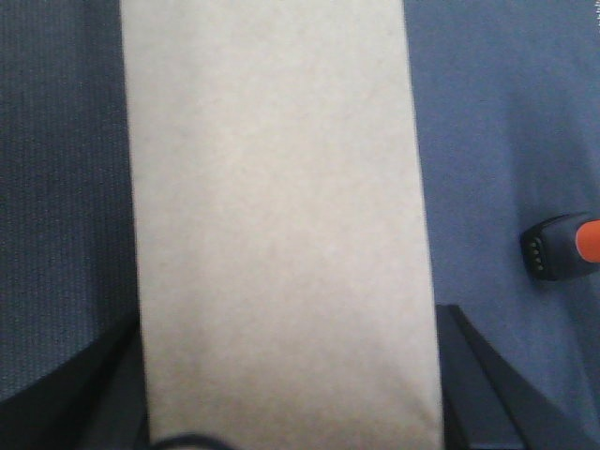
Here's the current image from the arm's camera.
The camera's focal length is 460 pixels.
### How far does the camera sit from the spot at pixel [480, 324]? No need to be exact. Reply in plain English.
Depth: 28 centimeters.

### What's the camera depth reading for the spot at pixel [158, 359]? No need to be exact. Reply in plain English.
Maybe 8 centimeters.

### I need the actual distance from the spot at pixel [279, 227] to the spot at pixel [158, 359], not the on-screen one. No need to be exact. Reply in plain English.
I'd say 3 centimeters.

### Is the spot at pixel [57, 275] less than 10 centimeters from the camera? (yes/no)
no

